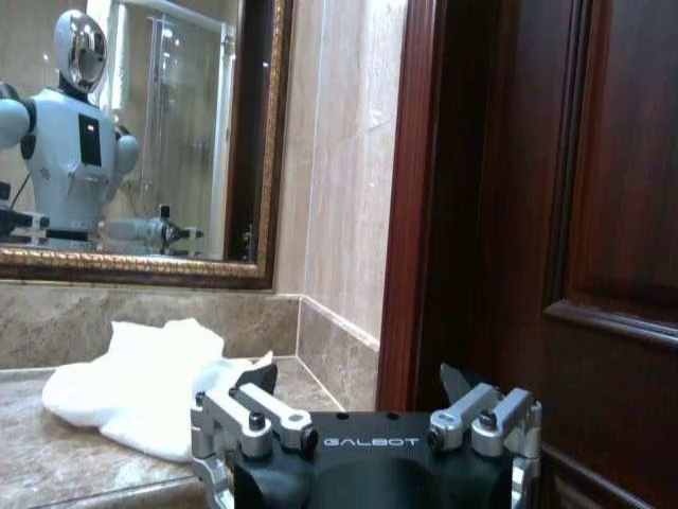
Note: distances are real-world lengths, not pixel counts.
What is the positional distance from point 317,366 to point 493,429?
66.1 centimetres

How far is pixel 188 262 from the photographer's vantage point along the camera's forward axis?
0.72 metres

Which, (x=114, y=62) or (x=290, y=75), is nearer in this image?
(x=290, y=75)

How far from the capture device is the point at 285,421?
128mm

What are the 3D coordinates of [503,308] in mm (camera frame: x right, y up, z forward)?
(233, -52, 495)

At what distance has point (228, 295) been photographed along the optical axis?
79.4cm

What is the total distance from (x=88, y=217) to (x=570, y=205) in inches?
56.68

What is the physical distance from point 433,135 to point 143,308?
2.045 ft

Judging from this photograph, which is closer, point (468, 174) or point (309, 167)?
point (468, 174)

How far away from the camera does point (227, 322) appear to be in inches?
31.35

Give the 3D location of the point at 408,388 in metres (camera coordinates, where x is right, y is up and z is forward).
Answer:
(0.097, -0.142, 0.507)

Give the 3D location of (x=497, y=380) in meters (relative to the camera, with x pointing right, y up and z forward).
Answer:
(0.226, -0.131, 0.500)

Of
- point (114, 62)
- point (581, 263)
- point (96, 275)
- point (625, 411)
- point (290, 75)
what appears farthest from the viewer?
point (114, 62)

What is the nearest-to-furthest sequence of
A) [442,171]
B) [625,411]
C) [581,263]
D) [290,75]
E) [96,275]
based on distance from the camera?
[625,411] → [581,263] → [442,171] → [96,275] → [290,75]

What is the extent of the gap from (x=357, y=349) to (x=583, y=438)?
0.34 meters

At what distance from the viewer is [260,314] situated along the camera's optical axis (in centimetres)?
83.3

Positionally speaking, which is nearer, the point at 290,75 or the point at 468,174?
the point at 468,174

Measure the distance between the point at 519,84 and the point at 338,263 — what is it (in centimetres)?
41.1

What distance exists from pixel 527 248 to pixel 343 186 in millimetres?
381

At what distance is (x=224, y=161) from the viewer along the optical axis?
1.90m

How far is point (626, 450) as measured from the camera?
1.194 ft

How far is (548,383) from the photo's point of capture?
43.6 cm

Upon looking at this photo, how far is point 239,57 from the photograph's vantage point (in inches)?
69.59
